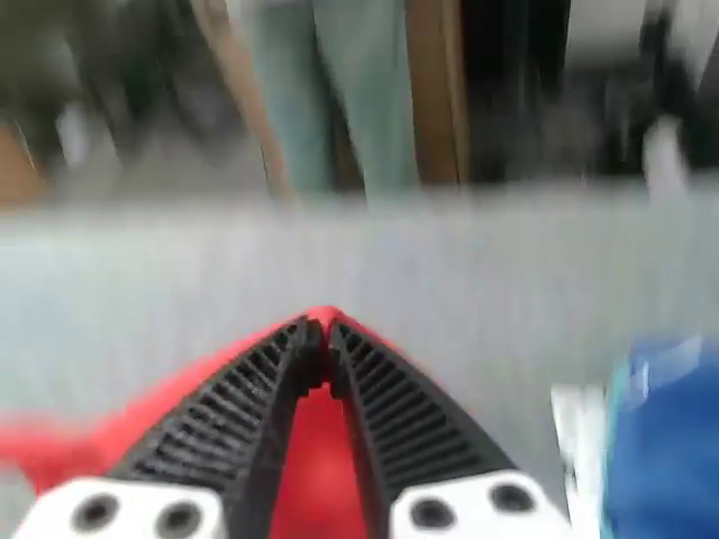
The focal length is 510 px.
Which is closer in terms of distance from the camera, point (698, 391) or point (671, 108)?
point (698, 391)

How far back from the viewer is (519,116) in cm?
163.2

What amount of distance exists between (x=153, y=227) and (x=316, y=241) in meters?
0.25

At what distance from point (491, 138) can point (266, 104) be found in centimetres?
84.9

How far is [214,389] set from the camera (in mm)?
104

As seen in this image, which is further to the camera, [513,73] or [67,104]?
[67,104]

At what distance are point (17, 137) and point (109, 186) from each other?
35.7cm

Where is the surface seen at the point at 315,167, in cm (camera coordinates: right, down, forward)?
(-8.1, -20.5, 108.1)

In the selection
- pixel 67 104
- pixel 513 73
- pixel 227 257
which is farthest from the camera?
pixel 67 104

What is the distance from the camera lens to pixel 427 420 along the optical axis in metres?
0.10

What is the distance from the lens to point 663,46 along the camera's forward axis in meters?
1.37

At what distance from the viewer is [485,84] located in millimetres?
1573

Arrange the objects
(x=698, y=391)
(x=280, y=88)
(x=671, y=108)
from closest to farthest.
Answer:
1. (x=698, y=391)
2. (x=280, y=88)
3. (x=671, y=108)

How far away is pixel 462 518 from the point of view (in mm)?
73

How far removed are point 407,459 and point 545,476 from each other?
31.5cm

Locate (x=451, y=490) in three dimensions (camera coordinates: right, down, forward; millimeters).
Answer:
(15, 34, 77)

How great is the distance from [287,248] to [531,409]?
0.31 metres

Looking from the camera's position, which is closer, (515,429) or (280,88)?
(515,429)

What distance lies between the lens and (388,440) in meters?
0.09

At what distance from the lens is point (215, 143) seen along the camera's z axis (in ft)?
6.77

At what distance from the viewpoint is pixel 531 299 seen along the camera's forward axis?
44.7 cm

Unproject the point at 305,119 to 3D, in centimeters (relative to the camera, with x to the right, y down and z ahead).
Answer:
(-9.5, -28.5, 100.5)

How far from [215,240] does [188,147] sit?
1.63 meters
